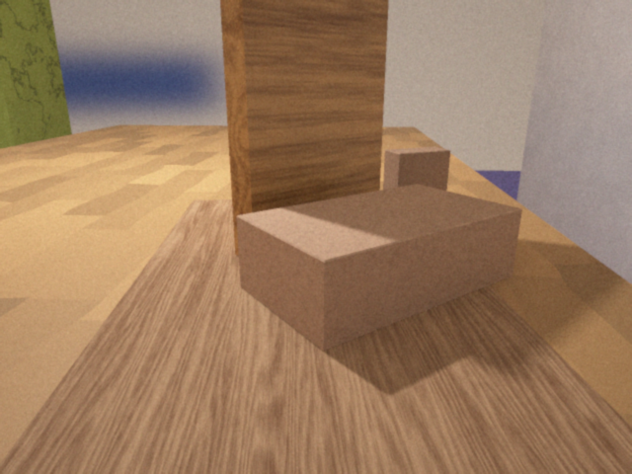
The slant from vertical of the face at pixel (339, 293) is 0 deg.
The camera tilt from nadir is 71 deg.
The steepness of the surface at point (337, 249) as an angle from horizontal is 0 deg.
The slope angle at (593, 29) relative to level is 90 deg.
